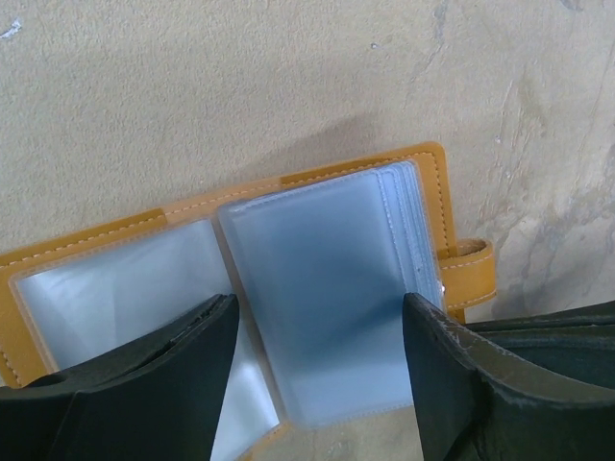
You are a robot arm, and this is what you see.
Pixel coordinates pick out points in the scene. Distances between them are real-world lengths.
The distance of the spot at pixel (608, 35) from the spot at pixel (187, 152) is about 23.3 centimetres.
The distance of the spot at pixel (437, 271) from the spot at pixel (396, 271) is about 1.8 centimetres.
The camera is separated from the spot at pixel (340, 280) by 14.2 centimetres.
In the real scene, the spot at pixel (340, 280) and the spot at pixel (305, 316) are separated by 1.8 centimetres, point to point.
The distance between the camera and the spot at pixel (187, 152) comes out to 14.3 centimetres.
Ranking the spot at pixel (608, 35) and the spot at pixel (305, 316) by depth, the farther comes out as the spot at pixel (608, 35).
